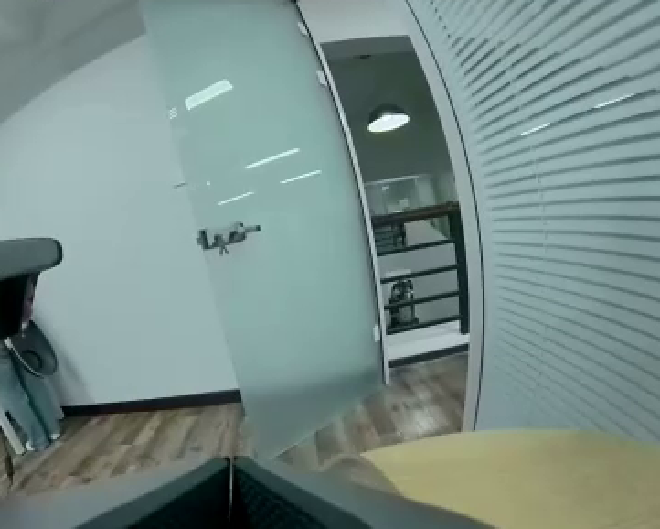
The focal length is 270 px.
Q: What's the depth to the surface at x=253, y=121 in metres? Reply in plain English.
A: The surface at x=253, y=121 sits about 1.12 metres away.
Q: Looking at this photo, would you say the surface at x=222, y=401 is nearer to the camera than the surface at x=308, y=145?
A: no
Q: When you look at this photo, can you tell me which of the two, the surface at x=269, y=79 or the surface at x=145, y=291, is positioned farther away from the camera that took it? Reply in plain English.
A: It would be the surface at x=145, y=291.
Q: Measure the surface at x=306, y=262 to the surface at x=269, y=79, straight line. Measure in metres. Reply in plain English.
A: roughly 0.88 metres
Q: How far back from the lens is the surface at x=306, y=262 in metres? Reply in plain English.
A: I'd estimate 1.25 metres.
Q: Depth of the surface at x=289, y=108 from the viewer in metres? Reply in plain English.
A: Close to 1.28 metres.
